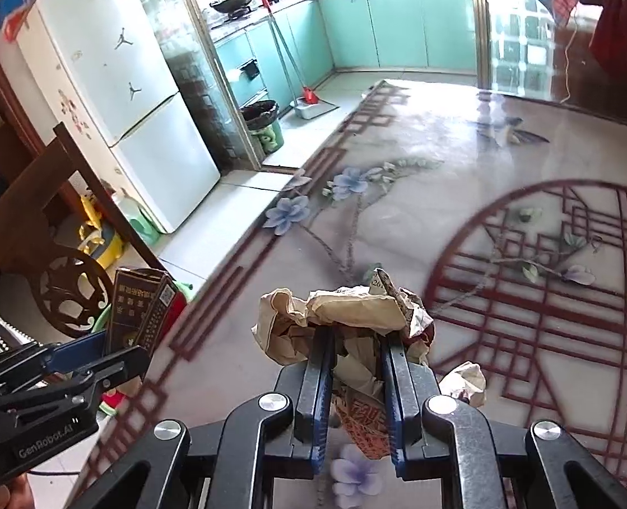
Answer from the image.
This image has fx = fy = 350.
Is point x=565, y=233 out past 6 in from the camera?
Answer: yes
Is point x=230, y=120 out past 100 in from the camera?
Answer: no
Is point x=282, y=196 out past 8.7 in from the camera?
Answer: yes
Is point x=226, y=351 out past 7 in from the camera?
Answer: yes
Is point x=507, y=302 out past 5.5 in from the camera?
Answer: yes
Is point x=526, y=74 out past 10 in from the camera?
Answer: yes
